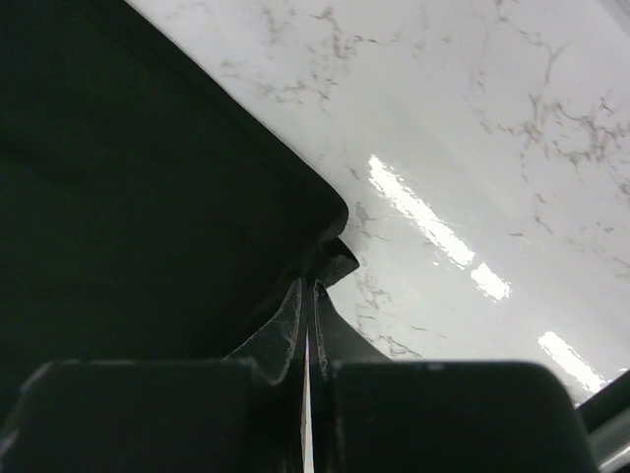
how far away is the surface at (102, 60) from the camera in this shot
around 18.8 cm
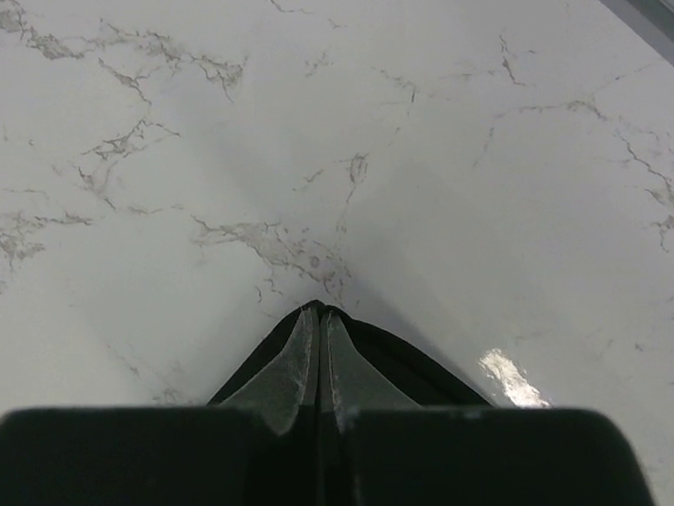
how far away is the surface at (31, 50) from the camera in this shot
around 22.9 cm
